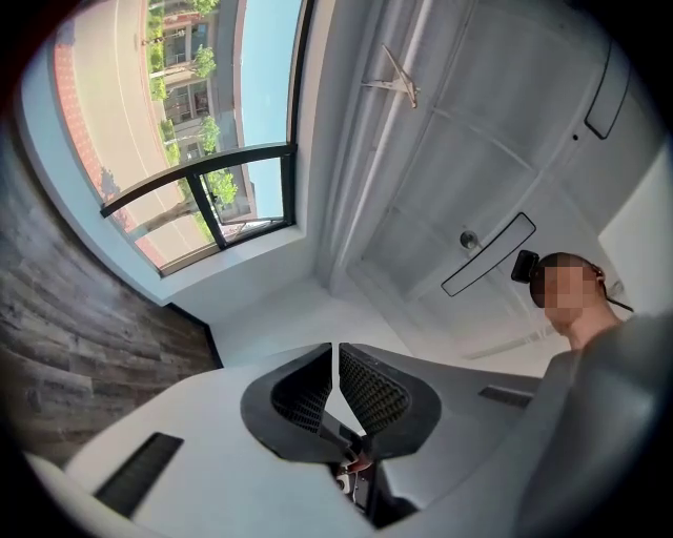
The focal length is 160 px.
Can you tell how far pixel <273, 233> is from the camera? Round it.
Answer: 1.7 metres.
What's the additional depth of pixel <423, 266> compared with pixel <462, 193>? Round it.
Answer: 0.8 metres.
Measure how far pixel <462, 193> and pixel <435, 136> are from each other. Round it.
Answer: 0.7 metres.
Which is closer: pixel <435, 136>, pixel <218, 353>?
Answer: Pixel <435, 136>.
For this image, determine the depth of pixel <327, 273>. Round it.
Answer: 2.2 metres.
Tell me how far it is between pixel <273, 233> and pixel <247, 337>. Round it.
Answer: 1.4 metres.
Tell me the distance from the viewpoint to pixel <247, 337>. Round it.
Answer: 1.8 metres.
